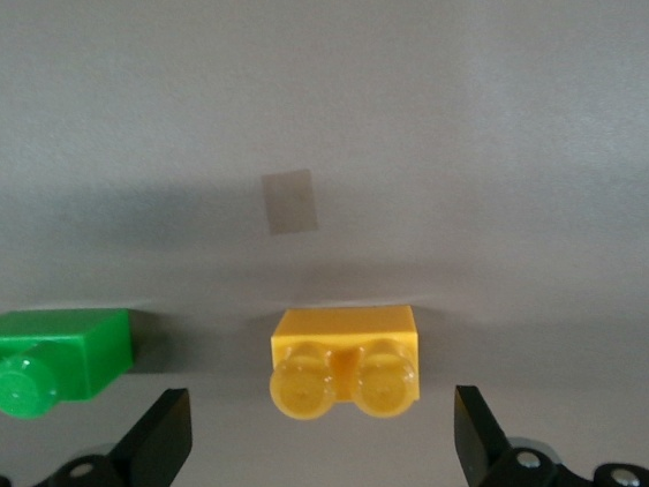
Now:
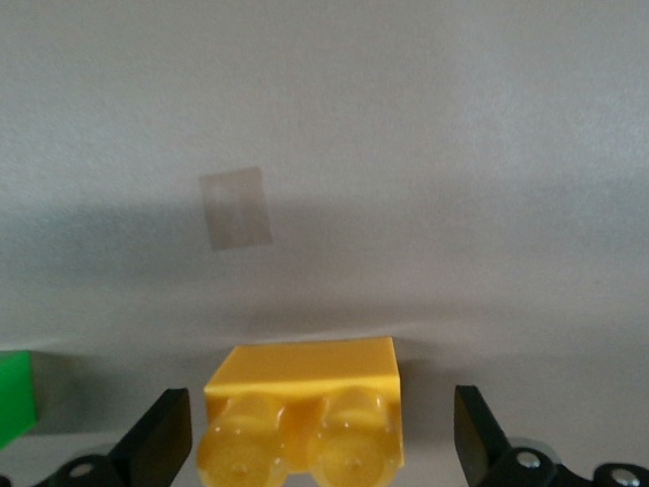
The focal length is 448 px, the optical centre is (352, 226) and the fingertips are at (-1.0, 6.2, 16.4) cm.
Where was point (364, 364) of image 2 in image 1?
[390, 323]
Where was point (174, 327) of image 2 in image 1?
[241, 293]
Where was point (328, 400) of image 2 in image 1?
[363, 349]
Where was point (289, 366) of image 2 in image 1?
[332, 324]
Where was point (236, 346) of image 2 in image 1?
[288, 310]
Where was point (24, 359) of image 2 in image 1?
[124, 315]
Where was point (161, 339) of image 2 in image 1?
[231, 303]
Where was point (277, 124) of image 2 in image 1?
[322, 134]
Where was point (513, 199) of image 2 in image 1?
[512, 187]
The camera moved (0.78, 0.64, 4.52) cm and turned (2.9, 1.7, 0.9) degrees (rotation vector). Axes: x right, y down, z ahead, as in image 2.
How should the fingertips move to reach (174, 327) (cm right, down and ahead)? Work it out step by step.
Match in image 1: (241, 293)
Lens distortion: small
With the camera's turn undone = (241, 293) rotated by (-2.9, -1.7, -0.9) degrees = (227, 319)
Shift in x = 227 - 174 = 53 px
Pixels from centre = 227 - 352 = -125 px
Depth = (focal length * move right - pixels from centre * move ahead) / shift = (448 * 0.78 - (-125) * 4.52) / 53 = (349.44 - (-565)) / 53 = 914.44 / 53 = 17.3 cm
Right of the camera = (x - centre x) * depth / focal length = (174 - 352) * 17.3 / 448 = -6.9 cm
Down from the camera = (y - centre y) * depth / focal length = (327 - 226) * 17.3 / 448 = 3.9 cm
Offset = (right, down, depth) - fingertips = (-6.9, 3.9, 17.3) - (-1.0, 6.2, 16.4) = (-5.9, -2.3, 0.9) cm
Between the fingers? no
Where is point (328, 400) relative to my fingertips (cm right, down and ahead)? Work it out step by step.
Match in image 1: (363, 349)
Lens distortion: small
With the camera's turn undone = (363, 349) rotated by (-2.9, -1.7, -0.9) degrees = (352, 374)
Shift in y = 374 - 400 = -26 px
Pixels from centre = 374 - 226 = 148 px
Depth = (focal length * move down - pixels from centre * move ahead) / shift = (448 * 0.64 - 148 * 4.52) / (-26) = (286.72 - 668.96) / (-26) = -382.24 / (-26) = 14.7 cm
Right of the camera = (x - centre x) * depth / focal length = (328 - 352) * 14.7 / 448 = -0.8 cm
Down from the camera = (y - centre y) * depth / focal length = (400 - 226) * 14.7 / 448 = 5.7 cm
Offset = (right, down, depth) - fingertips = (-0.8, 5.7, 14.7) - (-1.0, 6.2, 16.4) = (0.2, -0.5, -1.7) cm
Between the fingers? yes
